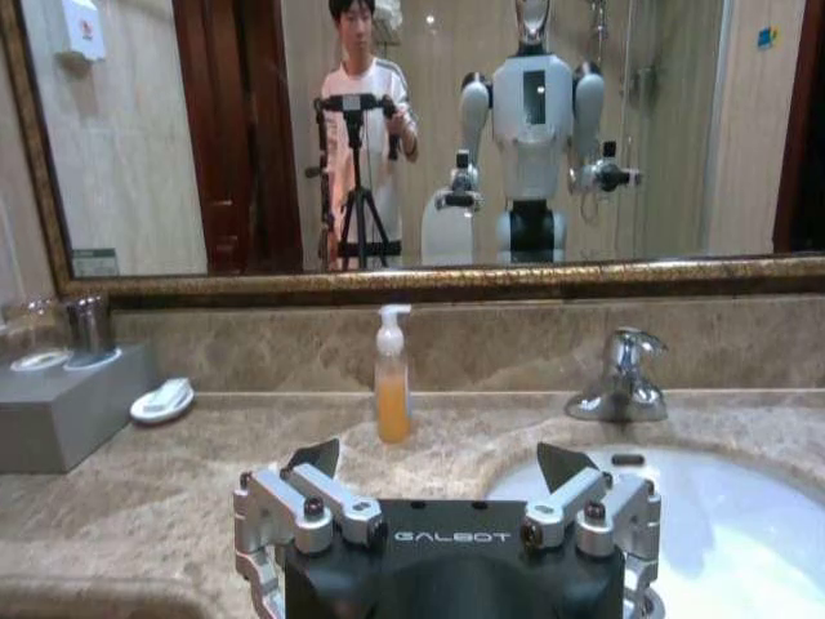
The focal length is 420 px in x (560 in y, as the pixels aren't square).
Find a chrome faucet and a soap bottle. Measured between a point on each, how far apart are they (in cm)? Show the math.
Chrome faucet: at (616, 387), depth ≈ 66.8 cm
Soap bottle: at (391, 364), depth ≈ 68.2 cm
Offset across the image ≈ 36.2 cm
Depth offset = 68.2 - 66.8 = 1.4 cm
Distance = √(offset across the image² + depth offset²) = √(36.2² + 1.4²) = 36.2 cm
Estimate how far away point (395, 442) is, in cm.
68.5
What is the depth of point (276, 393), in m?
0.845
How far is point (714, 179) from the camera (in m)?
2.209
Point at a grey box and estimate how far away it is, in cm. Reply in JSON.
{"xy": [58, 413], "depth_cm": 64.6}
